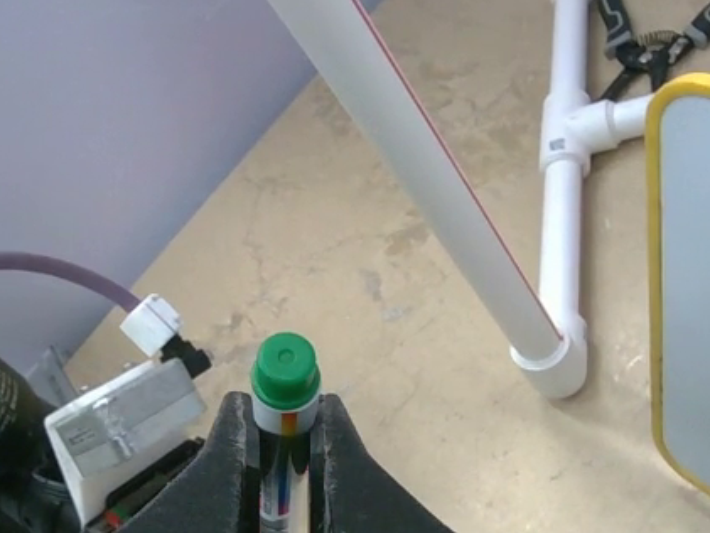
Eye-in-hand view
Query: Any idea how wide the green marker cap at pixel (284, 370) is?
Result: 0.4 inches.
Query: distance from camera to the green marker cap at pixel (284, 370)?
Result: 4.4 inches.
